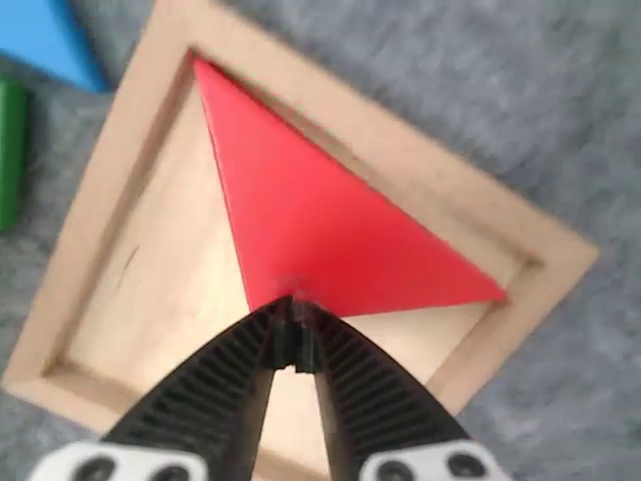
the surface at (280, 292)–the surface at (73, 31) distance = 7.6 cm
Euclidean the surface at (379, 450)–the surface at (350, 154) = 6.6 cm
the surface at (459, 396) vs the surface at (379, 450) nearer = the surface at (379, 450)
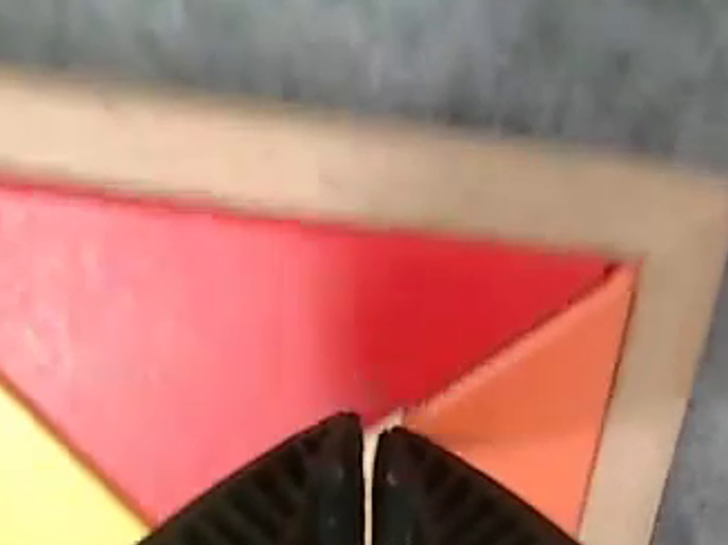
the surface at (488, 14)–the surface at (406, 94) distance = 1.3 cm
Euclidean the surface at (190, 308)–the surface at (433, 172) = 3.5 cm
